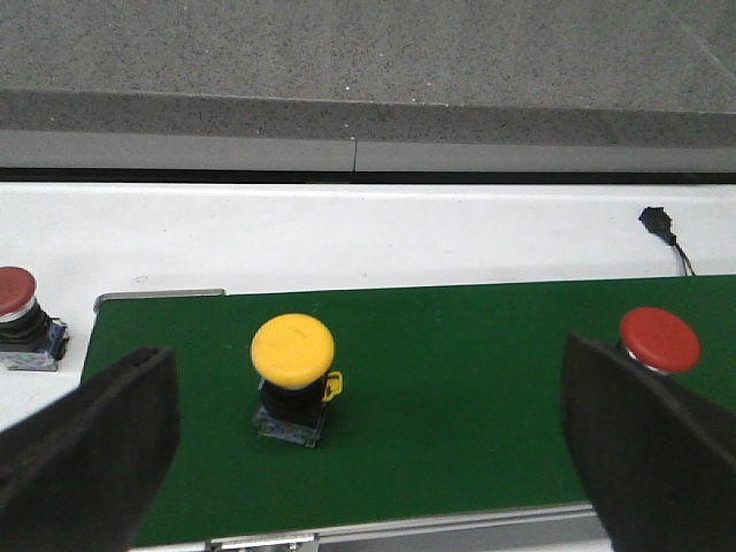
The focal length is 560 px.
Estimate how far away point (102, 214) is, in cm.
50.2
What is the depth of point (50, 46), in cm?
49.9
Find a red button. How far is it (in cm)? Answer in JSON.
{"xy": [658, 336], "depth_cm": 29.0}
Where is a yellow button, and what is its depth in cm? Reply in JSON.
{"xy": [292, 347], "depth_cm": 25.8}
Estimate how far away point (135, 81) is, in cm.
47.4
